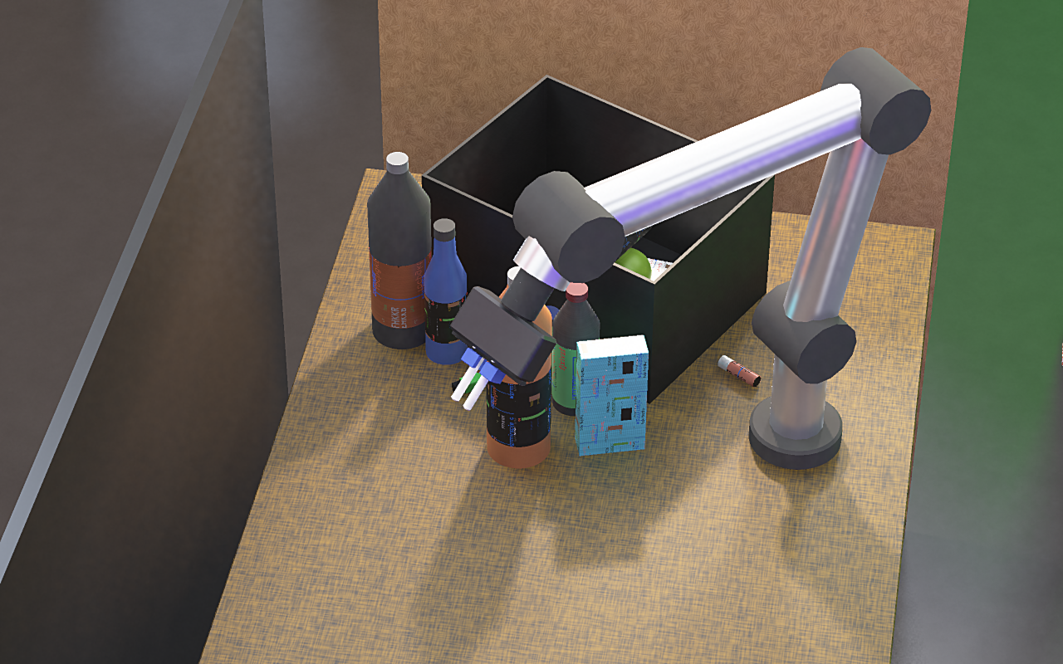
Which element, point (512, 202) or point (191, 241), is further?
point (512, 202)

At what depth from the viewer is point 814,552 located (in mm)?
4002

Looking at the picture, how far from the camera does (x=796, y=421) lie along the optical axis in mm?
4094

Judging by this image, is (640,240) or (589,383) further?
(640,240)

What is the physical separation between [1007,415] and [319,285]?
1308 millimetres

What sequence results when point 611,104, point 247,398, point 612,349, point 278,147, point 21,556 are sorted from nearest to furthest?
1. point 21,556
2. point 612,349
3. point 611,104
4. point 247,398
5. point 278,147

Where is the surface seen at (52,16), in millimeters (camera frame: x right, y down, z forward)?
(-1009, -666, 6346)

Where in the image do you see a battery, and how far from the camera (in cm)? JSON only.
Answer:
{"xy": [739, 371], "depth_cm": 425.0}

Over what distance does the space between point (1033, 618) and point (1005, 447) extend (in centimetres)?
41.8

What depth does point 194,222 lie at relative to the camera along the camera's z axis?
4199 mm

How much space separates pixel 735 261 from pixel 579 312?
0.291 m

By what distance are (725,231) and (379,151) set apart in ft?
6.238

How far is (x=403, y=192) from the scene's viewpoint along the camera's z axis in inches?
163.21

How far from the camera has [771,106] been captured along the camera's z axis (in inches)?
182.33

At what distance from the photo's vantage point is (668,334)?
4.179 metres

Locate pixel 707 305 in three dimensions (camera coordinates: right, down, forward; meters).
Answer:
(0.249, -0.038, 4.250)

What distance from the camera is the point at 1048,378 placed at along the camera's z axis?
5.494 meters

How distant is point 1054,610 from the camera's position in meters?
5.055
